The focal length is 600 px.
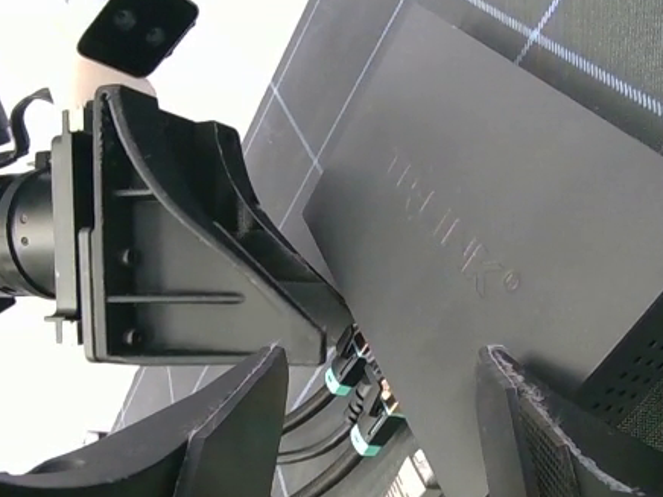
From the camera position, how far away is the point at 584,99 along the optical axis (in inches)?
6.96

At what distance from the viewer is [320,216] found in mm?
250

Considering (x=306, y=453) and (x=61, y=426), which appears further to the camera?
(x=61, y=426)

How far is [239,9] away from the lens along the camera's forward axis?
0.439 meters

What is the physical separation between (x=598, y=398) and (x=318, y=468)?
0.501ft

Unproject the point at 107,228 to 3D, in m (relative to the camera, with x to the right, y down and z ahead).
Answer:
(-0.078, -0.007, 0.218)

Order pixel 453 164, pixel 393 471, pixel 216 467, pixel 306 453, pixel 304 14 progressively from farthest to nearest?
1. pixel 304 14
2. pixel 306 453
3. pixel 393 471
4. pixel 453 164
5. pixel 216 467

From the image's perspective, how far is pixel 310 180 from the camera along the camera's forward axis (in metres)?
0.327

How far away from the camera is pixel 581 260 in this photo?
0.431 feet

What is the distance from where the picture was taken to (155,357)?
21.9cm

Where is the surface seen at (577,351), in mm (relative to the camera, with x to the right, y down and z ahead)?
(54, 23, 126)

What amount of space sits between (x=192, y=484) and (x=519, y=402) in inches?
2.25

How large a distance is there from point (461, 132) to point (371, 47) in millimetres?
140

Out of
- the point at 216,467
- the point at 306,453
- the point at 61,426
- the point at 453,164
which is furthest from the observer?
the point at 61,426

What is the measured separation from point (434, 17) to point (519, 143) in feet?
0.260

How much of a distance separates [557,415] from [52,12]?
0.235m

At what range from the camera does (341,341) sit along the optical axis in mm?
236

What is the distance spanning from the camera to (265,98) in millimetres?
421

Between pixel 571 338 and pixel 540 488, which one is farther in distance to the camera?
pixel 571 338

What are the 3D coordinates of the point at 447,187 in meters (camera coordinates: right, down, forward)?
(0.036, -0.019, 0.182)

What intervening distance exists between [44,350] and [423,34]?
1.589 ft

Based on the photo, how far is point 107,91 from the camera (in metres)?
0.218
